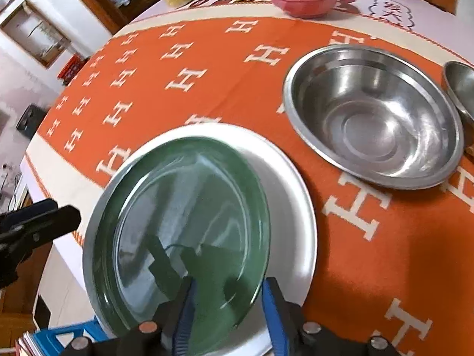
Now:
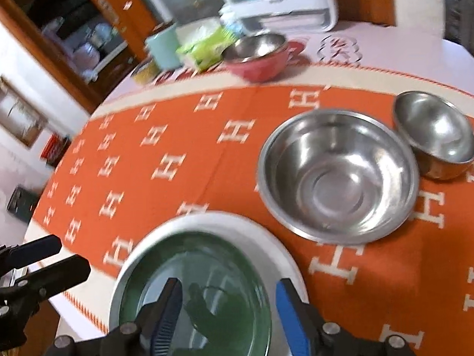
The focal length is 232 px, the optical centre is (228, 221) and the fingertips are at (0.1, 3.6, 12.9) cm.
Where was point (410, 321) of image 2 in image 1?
[421, 304]
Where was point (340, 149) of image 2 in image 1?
[381, 93]
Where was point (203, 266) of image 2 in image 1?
[201, 178]
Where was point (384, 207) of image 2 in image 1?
[419, 162]
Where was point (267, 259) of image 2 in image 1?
[279, 185]
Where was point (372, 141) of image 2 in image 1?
[417, 94]
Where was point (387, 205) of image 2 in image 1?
[423, 161]
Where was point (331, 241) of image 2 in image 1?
[357, 176]
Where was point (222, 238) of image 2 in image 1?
[226, 146]
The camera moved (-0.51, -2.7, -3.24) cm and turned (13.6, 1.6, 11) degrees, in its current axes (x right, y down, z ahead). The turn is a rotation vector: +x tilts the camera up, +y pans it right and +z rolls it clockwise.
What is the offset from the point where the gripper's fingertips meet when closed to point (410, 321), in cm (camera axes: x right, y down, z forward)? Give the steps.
Match in image 1: (421, 304)
Lens distortion: too large to triangulate
Estimated depth ≈ 14.2 cm
Right of the camera ≈ 15.8 cm
Down from the camera ≈ 8.7 cm
From the fingertips = (right, down, depth) - fingertips = (15.8, 8.7, 14.2) - (0.1, 3.6, 12.9) = (15.7, 5.1, 1.3) cm
Would the fingertips close on that exact spot? no
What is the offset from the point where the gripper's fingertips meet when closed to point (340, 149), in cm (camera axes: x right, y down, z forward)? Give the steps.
Match in image 1: (381, 93)
Lens distortion: too large to triangulate
Estimated depth ≈ 22.2 cm
Right of the camera ≈ 12.2 cm
Down from the camera ≈ -7.9 cm
From the fingertips = (right, down, depth) - fingertips = (12.2, -7.9, 22.2) - (0.1, 3.6, 12.9) = (12.1, -11.5, 9.3) cm
Would the fingertips close on that exact spot? no
